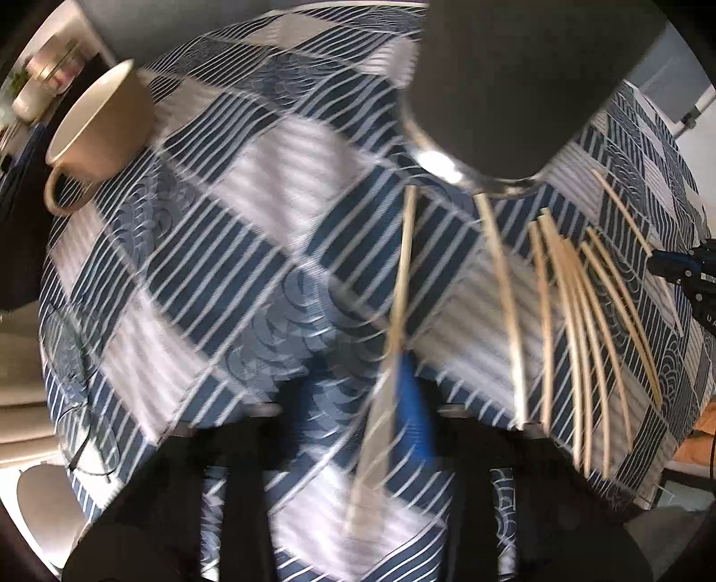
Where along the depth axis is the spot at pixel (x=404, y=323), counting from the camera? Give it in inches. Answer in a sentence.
Along the camera's viewing axis, the spot at pixel (x=404, y=323) is 5.2 in out.
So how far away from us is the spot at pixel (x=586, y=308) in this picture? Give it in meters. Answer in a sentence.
The estimated depth of the spot at pixel (x=586, y=308) from the camera is 0.130 m.
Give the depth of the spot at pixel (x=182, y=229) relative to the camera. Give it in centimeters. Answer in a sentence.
Seen from the camera, the spot at pixel (x=182, y=229) lies at a depth of 14.1 cm.
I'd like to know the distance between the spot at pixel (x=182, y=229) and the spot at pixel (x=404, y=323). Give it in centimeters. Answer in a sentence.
The spot at pixel (x=182, y=229) and the spot at pixel (x=404, y=323) are 13.9 cm apart.
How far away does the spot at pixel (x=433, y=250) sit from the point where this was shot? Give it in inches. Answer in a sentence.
The estimated depth of the spot at pixel (x=433, y=250) from the camera is 5.5 in.
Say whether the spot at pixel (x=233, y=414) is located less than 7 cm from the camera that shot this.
No
